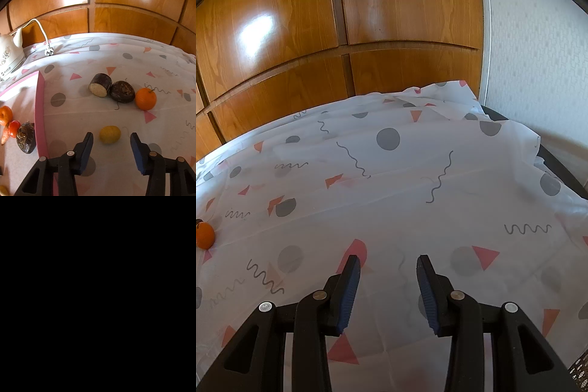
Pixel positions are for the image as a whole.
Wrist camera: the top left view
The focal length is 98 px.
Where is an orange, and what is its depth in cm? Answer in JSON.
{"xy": [146, 98], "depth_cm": 14.8}
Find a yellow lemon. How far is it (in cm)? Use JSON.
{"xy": [110, 134], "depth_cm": 12.1}
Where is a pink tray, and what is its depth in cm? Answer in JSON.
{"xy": [39, 112], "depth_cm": 12.6}
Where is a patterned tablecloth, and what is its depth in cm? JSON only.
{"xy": [168, 109], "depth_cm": 17.7}
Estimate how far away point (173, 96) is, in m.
0.198
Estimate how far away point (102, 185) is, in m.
0.100
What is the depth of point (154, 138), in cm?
14.2
